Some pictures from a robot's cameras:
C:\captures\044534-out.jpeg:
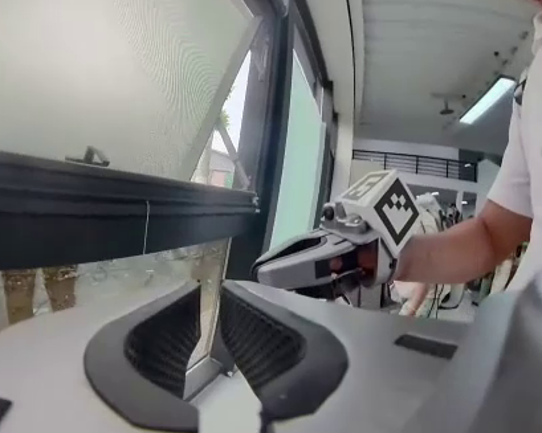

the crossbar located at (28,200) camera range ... 0.103 m
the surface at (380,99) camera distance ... 2.739 m
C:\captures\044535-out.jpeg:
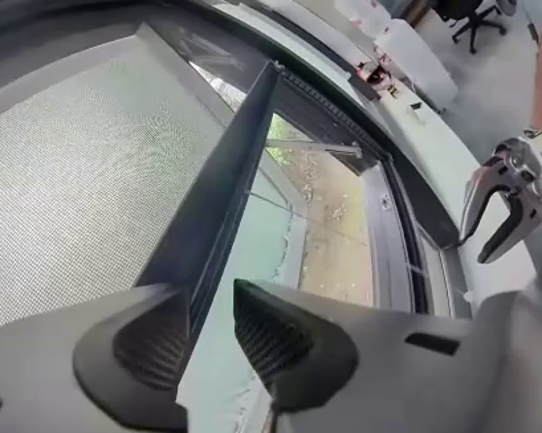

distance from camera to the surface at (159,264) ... 0.097 m
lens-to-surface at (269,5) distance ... 1.791 m
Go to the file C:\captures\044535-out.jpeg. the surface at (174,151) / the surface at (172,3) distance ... 0.390 m
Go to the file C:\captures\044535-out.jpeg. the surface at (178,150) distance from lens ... 0.374 m
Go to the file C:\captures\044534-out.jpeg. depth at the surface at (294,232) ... 1.667 m
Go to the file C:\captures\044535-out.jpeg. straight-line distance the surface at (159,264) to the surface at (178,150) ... 0.350 m
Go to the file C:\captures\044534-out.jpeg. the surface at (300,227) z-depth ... 1.838 m
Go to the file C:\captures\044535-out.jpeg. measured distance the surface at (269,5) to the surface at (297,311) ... 3.196 m
